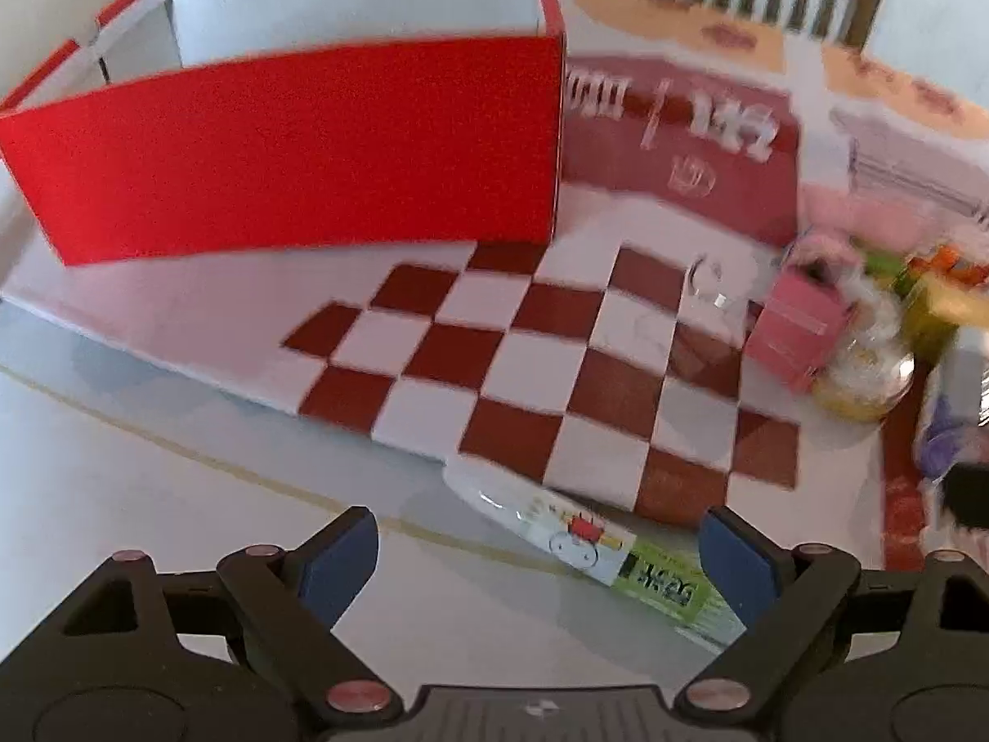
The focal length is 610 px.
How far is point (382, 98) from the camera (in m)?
0.207
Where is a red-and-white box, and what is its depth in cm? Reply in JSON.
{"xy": [334, 85], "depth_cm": 20.0}
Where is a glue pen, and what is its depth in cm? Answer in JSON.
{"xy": [548, 520], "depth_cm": 18.6}
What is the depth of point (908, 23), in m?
0.930
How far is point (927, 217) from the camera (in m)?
0.275
